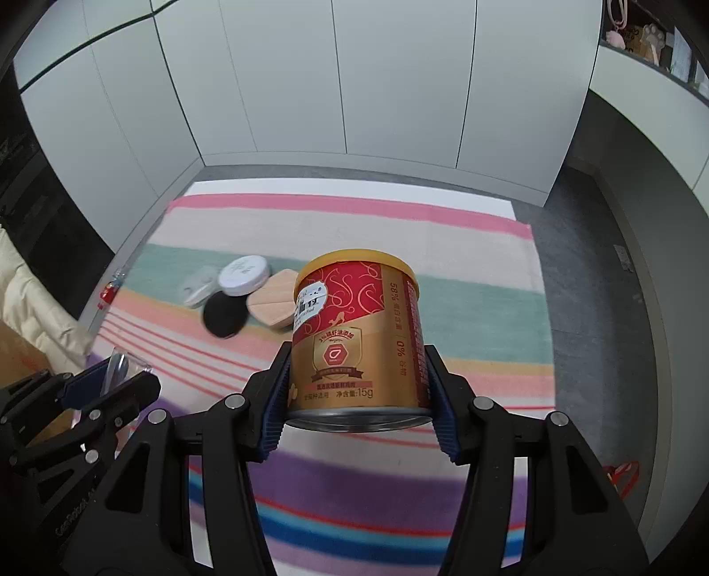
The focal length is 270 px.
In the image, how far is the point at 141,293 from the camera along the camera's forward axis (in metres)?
0.285

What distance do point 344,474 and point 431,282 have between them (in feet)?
0.654

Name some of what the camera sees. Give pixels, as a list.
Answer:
- bottle (118, 367)

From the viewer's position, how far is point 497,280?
0.881ft

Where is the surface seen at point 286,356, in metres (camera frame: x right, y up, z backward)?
(-0.027, -0.029, -0.099)

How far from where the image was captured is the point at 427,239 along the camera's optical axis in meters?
0.305

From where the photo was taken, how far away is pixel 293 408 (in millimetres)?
80

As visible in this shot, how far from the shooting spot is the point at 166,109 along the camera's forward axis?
91.4 cm

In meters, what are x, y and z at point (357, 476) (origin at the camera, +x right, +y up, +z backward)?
(0.001, -0.156, -0.175)

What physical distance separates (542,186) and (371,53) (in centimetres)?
84.5

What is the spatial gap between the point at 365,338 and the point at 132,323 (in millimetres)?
341

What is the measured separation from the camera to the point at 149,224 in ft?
3.497

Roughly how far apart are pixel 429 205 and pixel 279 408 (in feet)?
1.030

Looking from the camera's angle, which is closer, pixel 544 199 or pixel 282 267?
pixel 282 267

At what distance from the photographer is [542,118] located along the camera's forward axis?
0.674 meters

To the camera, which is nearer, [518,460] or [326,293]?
[326,293]

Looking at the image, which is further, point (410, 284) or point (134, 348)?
point (134, 348)

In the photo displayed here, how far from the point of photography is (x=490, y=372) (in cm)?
21.5
